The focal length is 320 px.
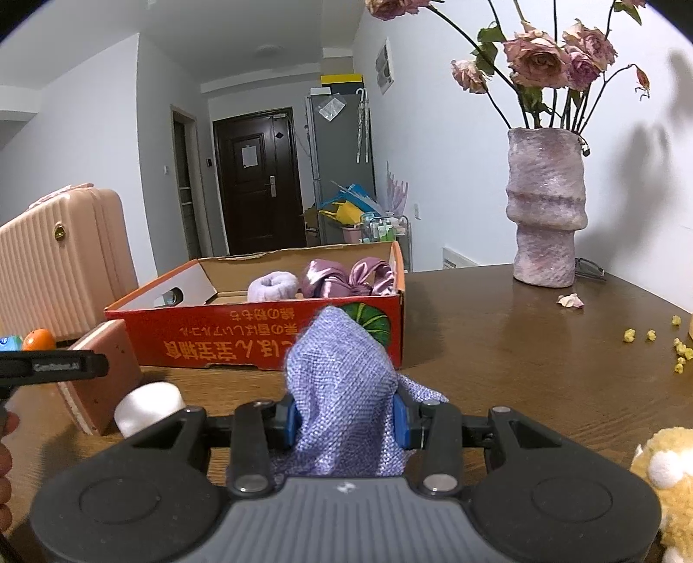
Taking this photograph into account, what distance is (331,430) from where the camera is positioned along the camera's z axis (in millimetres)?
100

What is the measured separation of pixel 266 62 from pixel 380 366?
4.580 m

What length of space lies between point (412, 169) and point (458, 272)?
1.417 metres

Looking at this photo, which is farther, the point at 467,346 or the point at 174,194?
the point at 174,194

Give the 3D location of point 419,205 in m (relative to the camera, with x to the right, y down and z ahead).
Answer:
(0.403, -0.600, 1.696)

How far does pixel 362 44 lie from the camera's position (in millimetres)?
2204

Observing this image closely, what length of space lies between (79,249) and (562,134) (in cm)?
70.1

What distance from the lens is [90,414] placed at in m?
0.198

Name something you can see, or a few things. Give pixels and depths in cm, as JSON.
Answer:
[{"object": "lavender woven cloth", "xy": [341, 389], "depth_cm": 10.8}]

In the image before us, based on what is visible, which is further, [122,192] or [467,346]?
[122,192]

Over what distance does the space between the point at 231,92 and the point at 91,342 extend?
16.123ft

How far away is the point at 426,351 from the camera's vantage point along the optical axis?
0.304 m

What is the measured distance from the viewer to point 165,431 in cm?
7.4

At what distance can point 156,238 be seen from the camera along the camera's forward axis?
244.1cm

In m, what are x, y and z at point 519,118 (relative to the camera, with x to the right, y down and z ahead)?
(0.473, -0.537, 0.675)

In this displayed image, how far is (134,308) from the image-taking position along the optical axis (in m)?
0.342

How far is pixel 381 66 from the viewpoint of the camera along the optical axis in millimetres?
1759

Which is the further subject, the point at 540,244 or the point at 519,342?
the point at 540,244
